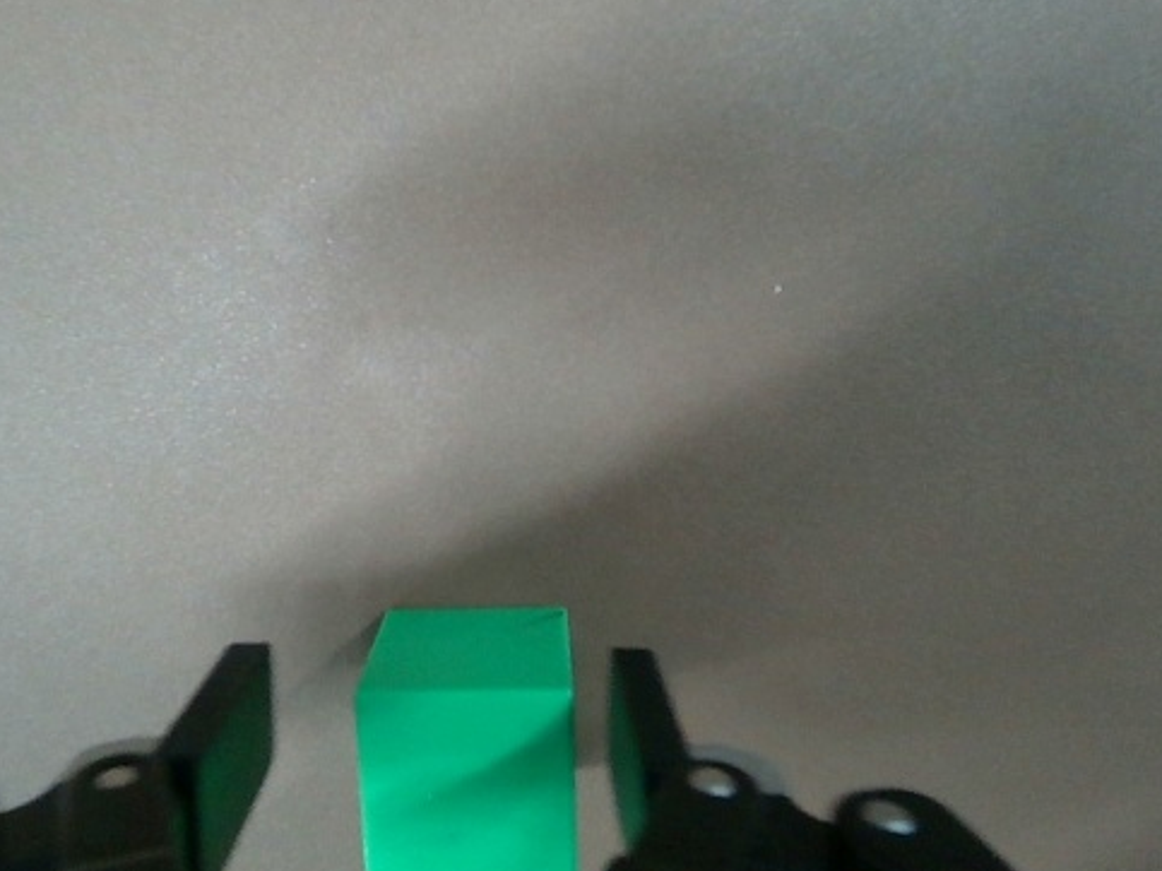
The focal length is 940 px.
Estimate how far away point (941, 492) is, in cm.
17.6
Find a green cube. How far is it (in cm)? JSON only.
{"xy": [470, 778], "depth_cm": 15.0}
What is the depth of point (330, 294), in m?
0.177
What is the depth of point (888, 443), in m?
0.175
